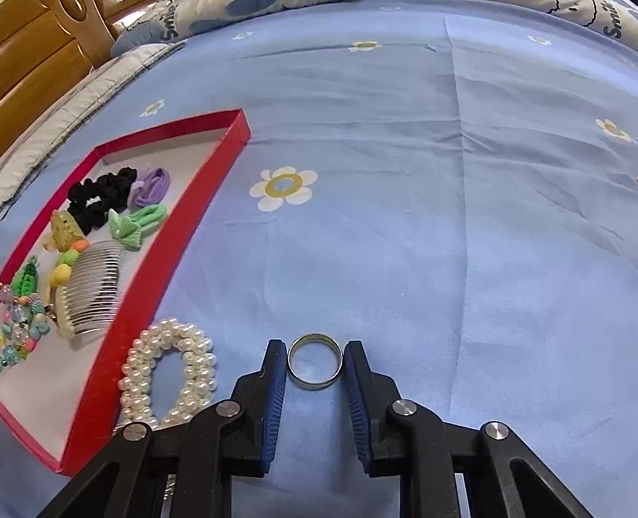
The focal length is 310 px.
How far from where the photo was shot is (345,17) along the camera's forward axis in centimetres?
47.5

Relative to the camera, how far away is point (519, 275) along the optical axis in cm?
13.0

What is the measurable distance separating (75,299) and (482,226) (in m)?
0.241

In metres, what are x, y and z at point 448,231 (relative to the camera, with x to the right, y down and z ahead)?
(0.068, -0.015, 0.154)

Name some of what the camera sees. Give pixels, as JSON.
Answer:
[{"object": "silver ring", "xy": [314, 386]}, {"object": "pearl bracelet", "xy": [169, 377]}]

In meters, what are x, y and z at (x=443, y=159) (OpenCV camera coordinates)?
(0.084, -0.067, 0.190)

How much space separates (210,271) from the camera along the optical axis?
0.166 meters

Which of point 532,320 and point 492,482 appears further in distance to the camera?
point 532,320

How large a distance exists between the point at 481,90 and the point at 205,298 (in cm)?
29.5

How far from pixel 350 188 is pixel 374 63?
0.221 metres

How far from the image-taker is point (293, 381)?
12.0 centimetres

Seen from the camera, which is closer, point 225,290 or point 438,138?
point 225,290

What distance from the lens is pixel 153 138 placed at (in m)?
0.272

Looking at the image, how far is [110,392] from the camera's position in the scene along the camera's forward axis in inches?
4.48

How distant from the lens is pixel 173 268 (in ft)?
0.552

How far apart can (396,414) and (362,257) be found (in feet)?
0.299

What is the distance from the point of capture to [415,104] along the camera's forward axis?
9.32 inches

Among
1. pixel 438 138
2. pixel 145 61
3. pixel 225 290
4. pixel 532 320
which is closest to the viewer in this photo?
pixel 532 320
